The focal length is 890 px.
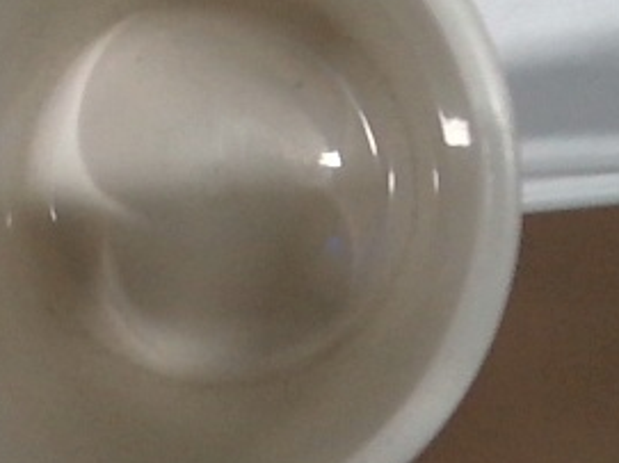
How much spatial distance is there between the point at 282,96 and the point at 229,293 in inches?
1.61

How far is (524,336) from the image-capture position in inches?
12.27

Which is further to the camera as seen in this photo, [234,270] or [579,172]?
[579,172]

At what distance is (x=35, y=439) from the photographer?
0.128m

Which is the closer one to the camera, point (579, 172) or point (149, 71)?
point (149, 71)

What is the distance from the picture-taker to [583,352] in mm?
310

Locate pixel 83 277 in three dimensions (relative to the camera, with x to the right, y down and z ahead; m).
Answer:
(-0.046, 0.009, 0.178)

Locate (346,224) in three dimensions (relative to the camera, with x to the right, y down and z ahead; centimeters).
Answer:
(0.7, -0.2, 17.7)

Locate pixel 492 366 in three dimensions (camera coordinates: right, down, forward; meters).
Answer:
(0.061, 0.046, 0.315)

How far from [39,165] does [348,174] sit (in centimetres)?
6.2

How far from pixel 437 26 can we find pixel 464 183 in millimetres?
21

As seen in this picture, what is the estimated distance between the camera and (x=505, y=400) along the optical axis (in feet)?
1.035

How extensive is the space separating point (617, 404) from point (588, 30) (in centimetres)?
12.4

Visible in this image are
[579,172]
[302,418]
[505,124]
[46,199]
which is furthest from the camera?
[579,172]

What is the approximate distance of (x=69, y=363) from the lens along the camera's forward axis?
0.160m

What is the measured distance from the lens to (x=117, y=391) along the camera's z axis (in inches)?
6.29

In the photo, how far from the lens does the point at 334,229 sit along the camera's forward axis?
178 mm

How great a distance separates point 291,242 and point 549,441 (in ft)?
0.572

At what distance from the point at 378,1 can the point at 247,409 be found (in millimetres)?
75

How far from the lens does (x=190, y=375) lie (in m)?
0.179

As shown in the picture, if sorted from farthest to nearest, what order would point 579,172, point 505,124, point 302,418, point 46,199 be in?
point 579,172 → point 46,199 → point 302,418 → point 505,124

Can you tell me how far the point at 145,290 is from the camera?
180mm
